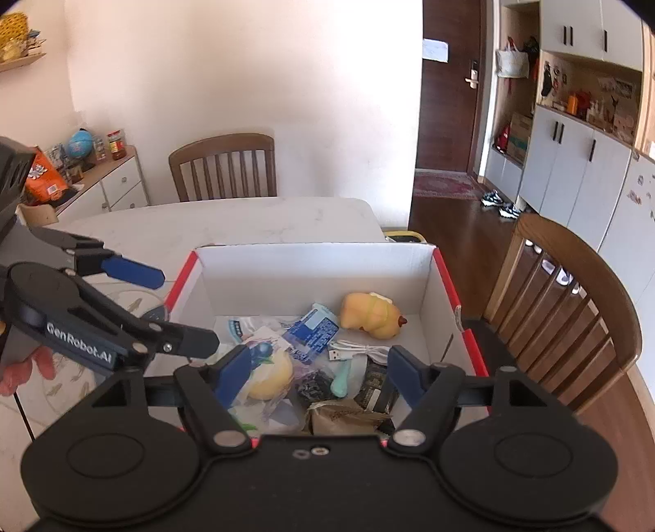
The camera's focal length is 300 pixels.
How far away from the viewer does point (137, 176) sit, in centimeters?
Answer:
I'd say 119.6 centimeters.
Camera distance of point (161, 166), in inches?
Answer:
Roughly 48.1 inches.
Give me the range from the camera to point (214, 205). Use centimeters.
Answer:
That's 66.0 centimeters.
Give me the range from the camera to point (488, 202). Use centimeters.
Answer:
Its depth is about 222.8 centimeters.
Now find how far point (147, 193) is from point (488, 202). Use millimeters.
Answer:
Looks like 2465 millimeters.
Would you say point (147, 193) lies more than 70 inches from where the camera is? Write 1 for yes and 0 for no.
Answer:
0
